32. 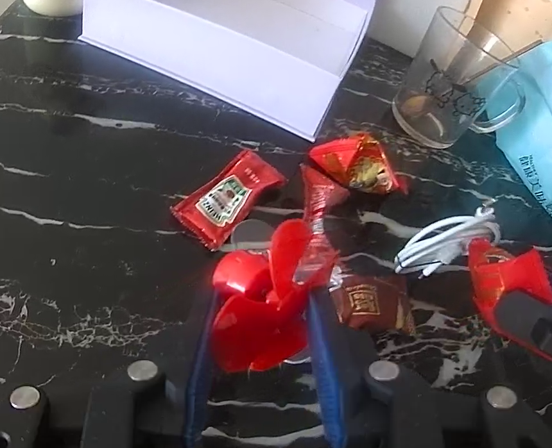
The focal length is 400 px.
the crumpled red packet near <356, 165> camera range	0.257 m
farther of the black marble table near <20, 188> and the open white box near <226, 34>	the open white box
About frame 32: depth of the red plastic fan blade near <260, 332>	0.107 m
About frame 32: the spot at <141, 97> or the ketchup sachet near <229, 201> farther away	the spot at <141, 97>
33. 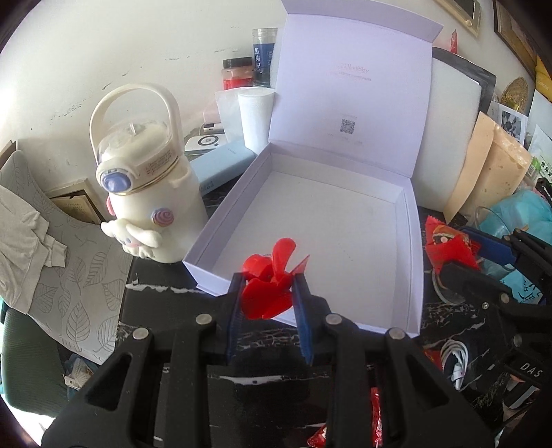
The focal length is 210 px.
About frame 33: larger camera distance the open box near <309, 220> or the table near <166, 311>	the open box
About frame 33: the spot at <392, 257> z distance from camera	0.237 m
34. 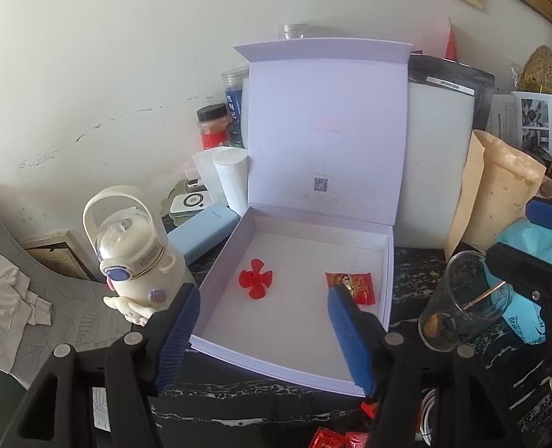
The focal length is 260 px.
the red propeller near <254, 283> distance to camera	0.341 m
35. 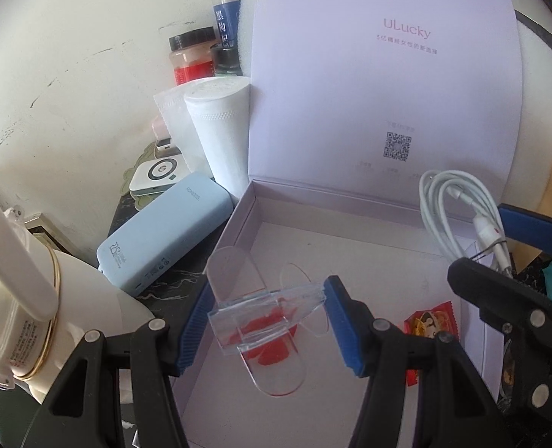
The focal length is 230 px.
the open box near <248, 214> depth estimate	0.195 m
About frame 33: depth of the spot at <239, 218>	0.272 m
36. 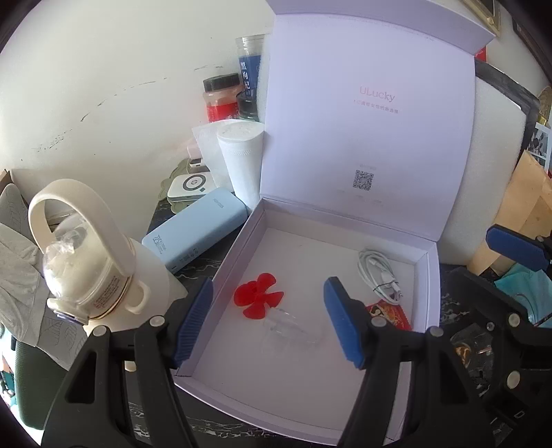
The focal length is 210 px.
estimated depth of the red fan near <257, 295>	0.203 m
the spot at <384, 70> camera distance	0.140 m
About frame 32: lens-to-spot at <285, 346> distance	0.115 m
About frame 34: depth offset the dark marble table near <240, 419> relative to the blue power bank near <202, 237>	-0.178 m
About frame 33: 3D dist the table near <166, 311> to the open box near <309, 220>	0.212 m
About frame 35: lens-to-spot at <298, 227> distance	0.221 m
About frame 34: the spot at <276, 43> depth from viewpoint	0.262 m
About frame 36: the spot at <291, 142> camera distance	0.211 m
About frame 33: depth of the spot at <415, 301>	0.155 m
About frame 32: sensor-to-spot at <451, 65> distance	0.268 m
